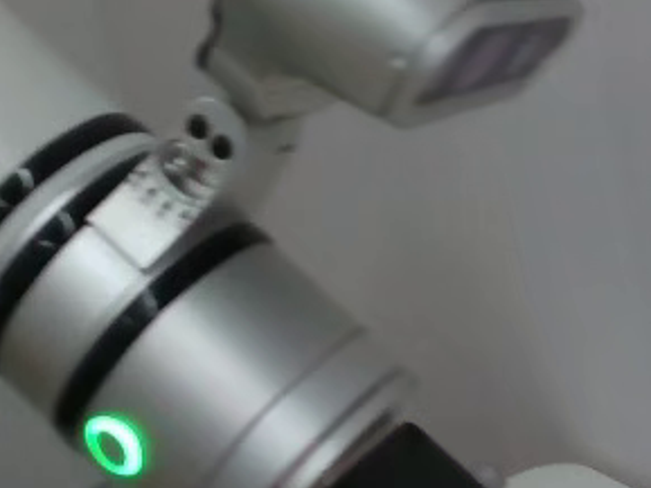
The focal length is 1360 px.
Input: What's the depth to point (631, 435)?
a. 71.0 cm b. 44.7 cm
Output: a
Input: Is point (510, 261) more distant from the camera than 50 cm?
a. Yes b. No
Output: a
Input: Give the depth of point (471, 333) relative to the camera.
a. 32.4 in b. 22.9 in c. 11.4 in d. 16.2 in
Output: a
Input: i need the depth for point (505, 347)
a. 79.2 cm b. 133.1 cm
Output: a
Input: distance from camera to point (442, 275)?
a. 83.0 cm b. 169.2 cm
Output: a
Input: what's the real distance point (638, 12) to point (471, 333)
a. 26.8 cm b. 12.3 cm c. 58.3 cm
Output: a
